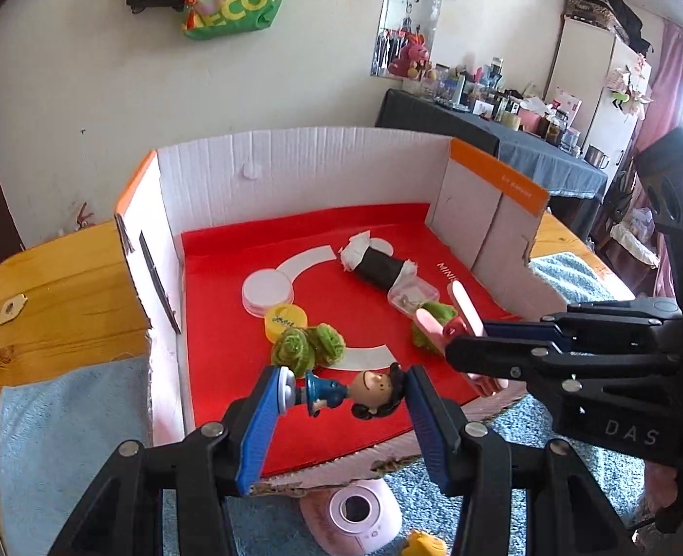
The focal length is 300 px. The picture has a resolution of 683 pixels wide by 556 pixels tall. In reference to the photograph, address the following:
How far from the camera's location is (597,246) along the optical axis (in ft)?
5.423

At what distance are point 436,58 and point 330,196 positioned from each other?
132.6 cm

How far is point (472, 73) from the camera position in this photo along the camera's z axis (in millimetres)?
1138

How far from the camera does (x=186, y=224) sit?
230 mm

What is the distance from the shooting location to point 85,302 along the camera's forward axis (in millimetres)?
206

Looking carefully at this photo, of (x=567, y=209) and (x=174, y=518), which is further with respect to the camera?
(x=567, y=209)

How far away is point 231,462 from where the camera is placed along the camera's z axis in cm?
6.3

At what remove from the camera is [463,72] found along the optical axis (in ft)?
3.579

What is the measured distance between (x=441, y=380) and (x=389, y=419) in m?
0.048

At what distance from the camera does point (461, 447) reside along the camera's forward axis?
6.7 cm

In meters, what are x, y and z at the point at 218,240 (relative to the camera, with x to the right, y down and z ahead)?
(-0.110, -0.034, 0.250)

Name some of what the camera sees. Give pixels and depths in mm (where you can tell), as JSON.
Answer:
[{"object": "white lid", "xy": [268, 290], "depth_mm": 216}, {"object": "small yellow toy", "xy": [424, 551]}, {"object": "yellow lid", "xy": [286, 322]}, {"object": "wooden table", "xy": [51, 300]}, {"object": "red-floored cardboard box", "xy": [304, 164], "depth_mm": 244}, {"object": "black wrapped roll", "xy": [377, 266], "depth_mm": 244}]

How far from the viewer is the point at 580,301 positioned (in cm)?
27.2

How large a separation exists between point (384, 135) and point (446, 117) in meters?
0.823

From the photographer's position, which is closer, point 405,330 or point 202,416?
point 202,416

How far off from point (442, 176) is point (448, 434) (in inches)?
10.99

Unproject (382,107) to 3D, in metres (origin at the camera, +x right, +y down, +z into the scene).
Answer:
(0.187, -0.789, 1.208)
